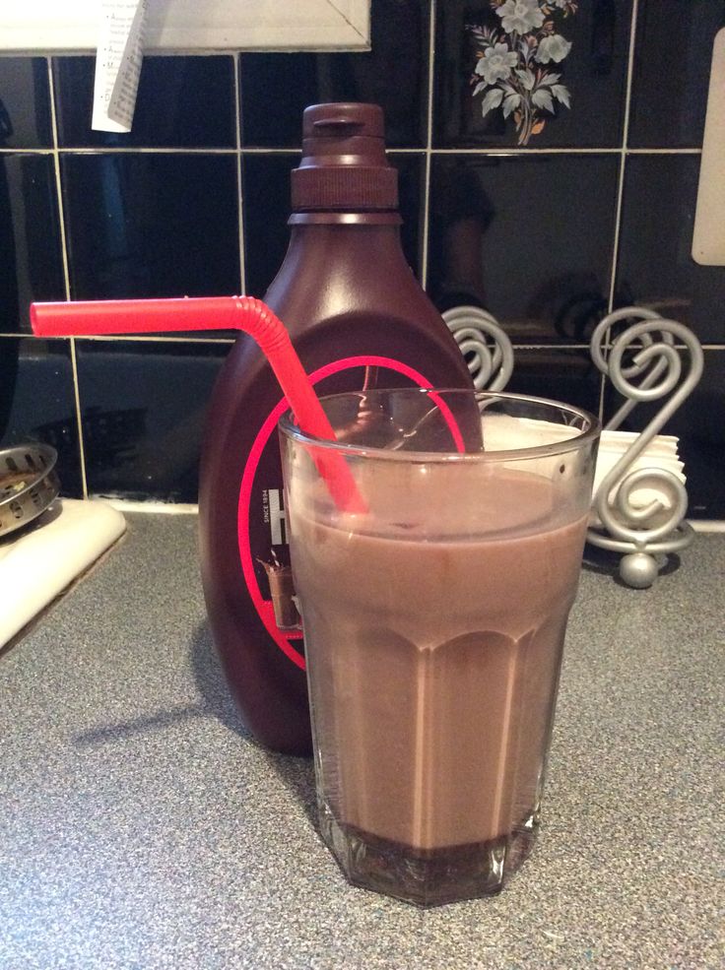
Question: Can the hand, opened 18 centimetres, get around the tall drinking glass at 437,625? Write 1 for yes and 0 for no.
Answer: 1

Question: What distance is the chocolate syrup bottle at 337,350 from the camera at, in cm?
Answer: 43.2 centimetres.

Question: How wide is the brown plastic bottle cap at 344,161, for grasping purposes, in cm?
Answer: 3.6 centimetres.

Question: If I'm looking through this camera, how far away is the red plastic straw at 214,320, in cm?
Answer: 36.1 centimetres.

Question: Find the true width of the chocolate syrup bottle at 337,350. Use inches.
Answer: 3.4 inches.

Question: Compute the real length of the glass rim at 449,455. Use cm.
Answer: 9.1 centimetres.

